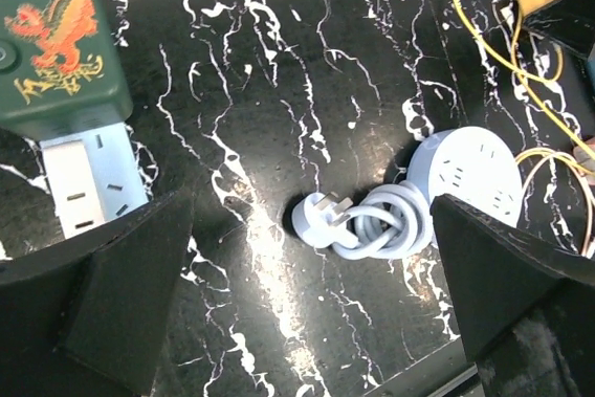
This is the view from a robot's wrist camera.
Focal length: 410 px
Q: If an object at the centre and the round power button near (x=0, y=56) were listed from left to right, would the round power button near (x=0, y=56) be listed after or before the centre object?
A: before
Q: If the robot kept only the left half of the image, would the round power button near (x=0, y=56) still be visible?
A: yes
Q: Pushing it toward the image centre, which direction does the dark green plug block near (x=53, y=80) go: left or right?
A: right
